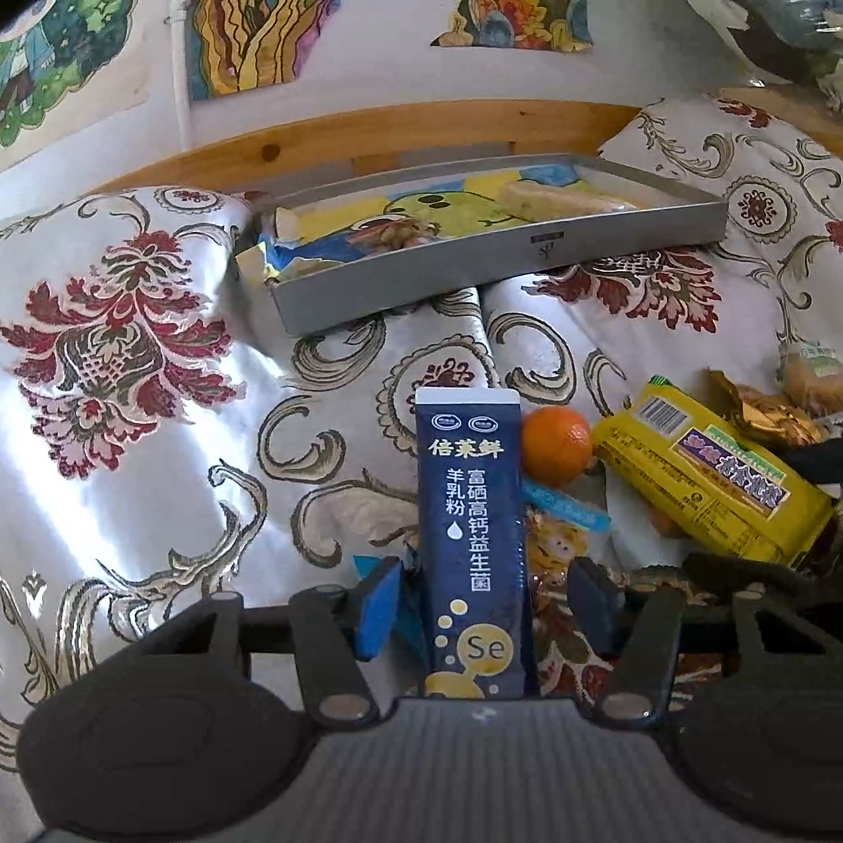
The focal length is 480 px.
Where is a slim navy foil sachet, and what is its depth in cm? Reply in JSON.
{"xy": [473, 538], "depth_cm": 15.7}
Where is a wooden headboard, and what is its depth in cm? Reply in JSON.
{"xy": [379, 133], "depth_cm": 42.1}
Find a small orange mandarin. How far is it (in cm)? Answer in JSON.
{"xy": [556, 446], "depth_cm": 19.4}
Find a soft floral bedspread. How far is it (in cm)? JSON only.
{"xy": [126, 402], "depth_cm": 19.0}
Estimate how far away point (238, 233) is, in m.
0.337
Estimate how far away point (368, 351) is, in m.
0.266
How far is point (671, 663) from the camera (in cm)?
6.9
